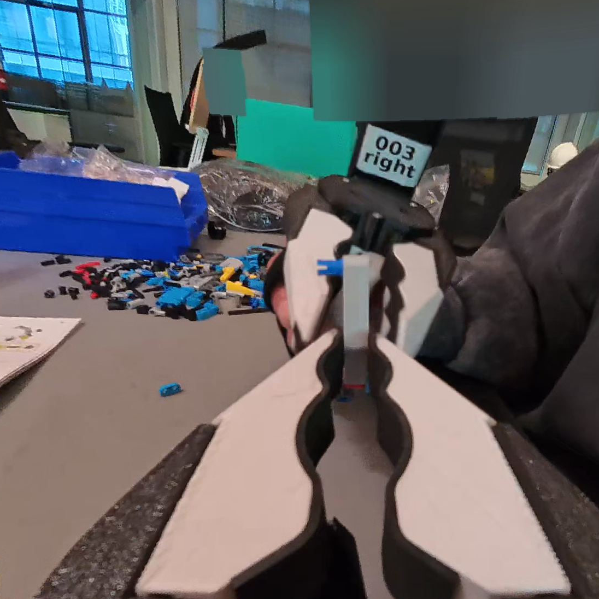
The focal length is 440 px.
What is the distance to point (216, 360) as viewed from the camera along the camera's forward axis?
15.65 inches

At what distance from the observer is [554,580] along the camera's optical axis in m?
0.054

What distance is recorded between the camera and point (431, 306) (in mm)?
200

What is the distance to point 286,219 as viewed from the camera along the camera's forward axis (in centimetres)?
23.3

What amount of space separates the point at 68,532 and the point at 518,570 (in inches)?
8.94

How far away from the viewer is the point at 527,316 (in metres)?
0.352

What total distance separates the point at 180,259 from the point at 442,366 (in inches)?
16.51

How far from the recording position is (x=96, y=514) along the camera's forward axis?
0.227 metres

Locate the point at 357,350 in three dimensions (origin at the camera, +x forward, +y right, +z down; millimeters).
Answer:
(136, 19, 16)

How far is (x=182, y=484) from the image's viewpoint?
79mm

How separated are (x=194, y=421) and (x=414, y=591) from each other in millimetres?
264

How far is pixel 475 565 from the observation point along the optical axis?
0.188ft

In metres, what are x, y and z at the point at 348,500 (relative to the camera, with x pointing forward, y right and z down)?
(0.239, 0.029, 0.117)

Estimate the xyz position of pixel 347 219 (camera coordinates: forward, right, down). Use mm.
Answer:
(253, 29, -42)

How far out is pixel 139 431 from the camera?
29.5 centimetres
